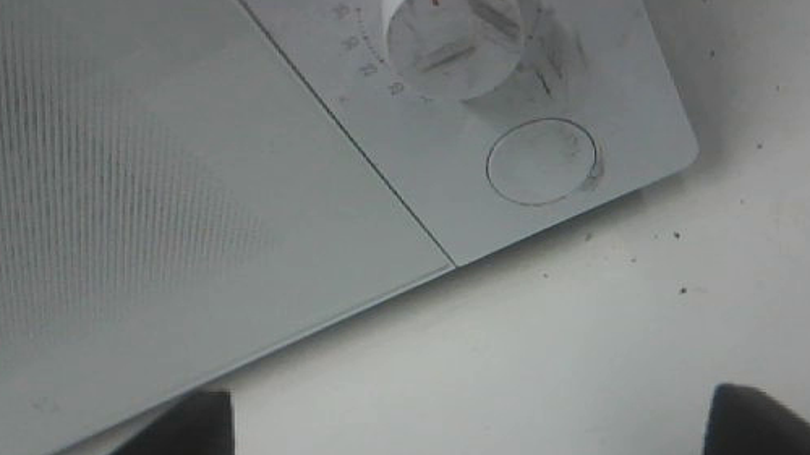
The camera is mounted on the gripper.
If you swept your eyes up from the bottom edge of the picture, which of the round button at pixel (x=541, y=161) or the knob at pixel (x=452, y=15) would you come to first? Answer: the round button
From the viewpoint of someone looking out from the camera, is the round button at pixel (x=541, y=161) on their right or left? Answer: right
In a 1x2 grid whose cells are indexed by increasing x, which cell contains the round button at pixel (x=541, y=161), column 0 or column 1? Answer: column 1
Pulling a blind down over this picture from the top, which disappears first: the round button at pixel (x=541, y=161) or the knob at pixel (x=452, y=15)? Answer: the knob
